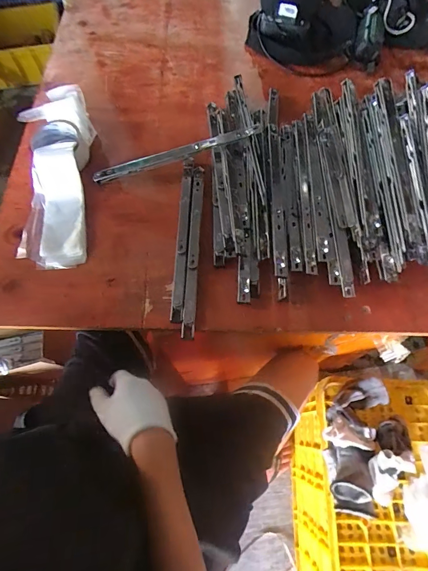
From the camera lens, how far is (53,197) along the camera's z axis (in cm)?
56.2

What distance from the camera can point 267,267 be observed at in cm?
51.7

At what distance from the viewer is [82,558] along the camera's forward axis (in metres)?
0.355

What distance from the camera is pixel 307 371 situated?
67.0cm

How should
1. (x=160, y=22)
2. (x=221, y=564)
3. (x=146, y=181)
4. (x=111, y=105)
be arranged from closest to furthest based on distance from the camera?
(x=221, y=564) → (x=146, y=181) → (x=111, y=105) → (x=160, y=22)

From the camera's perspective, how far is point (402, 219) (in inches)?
19.07

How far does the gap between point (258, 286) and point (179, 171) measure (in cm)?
25.4

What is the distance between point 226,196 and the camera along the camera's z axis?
553 millimetres

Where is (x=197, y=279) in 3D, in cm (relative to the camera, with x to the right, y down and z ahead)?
(-2.6, -0.9, 52.9)

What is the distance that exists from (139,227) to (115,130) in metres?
0.249

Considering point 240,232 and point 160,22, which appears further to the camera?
point 160,22

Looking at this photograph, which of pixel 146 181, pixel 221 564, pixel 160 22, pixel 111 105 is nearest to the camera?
pixel 221 564

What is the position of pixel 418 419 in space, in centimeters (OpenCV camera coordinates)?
(47.8, 31.4, 78.2)

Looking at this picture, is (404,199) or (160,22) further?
(160,22)

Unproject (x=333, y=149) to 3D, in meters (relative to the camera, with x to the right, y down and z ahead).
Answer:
(0.202, -0.230, 0.566)

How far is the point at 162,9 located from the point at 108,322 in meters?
0.734

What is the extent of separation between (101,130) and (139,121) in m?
0.082

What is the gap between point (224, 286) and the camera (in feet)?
1.704

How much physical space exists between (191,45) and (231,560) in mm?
952

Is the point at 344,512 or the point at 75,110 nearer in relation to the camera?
the point at 75,110

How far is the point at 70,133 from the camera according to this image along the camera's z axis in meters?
0.582

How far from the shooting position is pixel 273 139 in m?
0.609

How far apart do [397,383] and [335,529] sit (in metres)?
0.356
